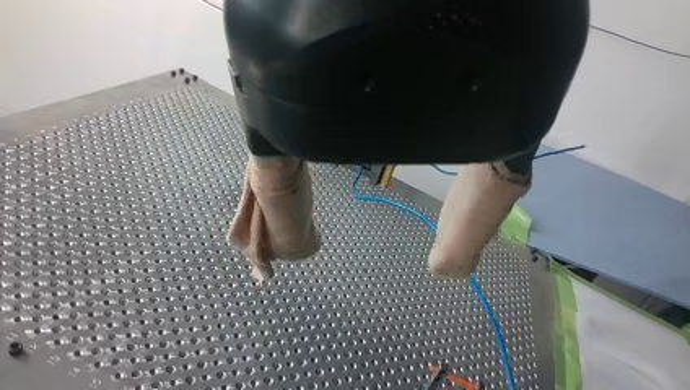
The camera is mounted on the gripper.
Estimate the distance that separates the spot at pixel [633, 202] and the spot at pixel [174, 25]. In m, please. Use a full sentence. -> The 3D distance between the spot at pixel [633, 202] and the spot at pixel [174, 25] comes to 1.35 m.
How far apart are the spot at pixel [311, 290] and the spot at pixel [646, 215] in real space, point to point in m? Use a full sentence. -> The distance from the spot at pixel [311, 290] to the spot at pixel [646, 215] is 0.95 m.
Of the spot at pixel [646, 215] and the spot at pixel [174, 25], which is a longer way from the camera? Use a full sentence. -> Between the spot at pixel [646, 215] and the spot at pixel [174, 25], the one lying at greater depth is the spot at pixel [174, 25].
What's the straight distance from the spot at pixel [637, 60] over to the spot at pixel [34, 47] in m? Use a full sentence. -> The real-world distance between the spot at pixel [637, 60] and the spot at pixel [34, 47] is approximately 1.83 m.
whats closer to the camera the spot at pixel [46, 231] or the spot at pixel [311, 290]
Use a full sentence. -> The nearer to the camera, of the spot at pixel [46, 231] and the spot at pixel [311, 290], is the spot at pixel [46, 231].
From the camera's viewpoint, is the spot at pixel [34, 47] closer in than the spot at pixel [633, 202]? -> no
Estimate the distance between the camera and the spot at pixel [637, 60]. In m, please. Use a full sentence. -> The range from the camera to the spot at pixel [637, 60] is 1.30 m.
